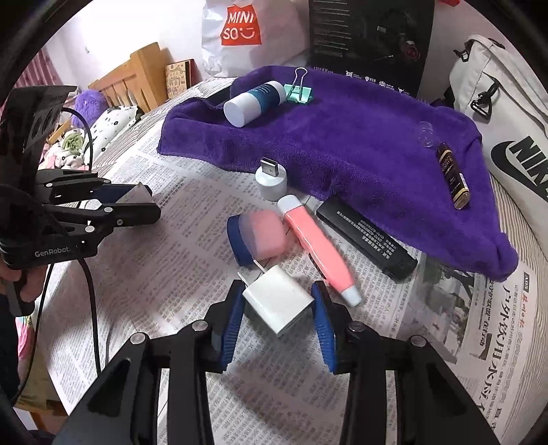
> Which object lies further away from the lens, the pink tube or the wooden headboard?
the wooden headboard
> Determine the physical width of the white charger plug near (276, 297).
30 millimeters
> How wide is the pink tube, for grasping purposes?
15 millimeters
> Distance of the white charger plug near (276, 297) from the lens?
102 millimeters
